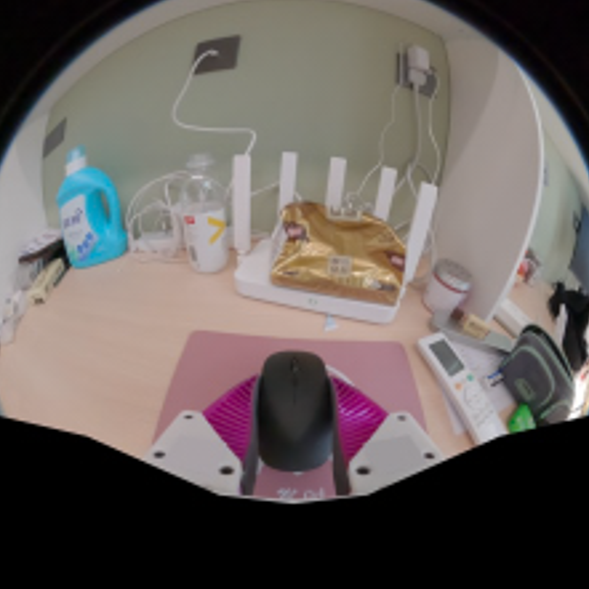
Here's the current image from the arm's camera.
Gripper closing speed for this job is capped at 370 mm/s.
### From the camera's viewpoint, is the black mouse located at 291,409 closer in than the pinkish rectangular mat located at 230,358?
yes

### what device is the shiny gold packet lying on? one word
router

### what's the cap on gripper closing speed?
370 mm/s

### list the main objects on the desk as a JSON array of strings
["detergent bottle", "clear plastic bottle", "router", "golden packet", "mouse", "mouse mat", "remote control", "pouch", "canister"]

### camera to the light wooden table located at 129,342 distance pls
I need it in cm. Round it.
23

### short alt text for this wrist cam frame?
Gripper at a computer mouse on a cluttered desk

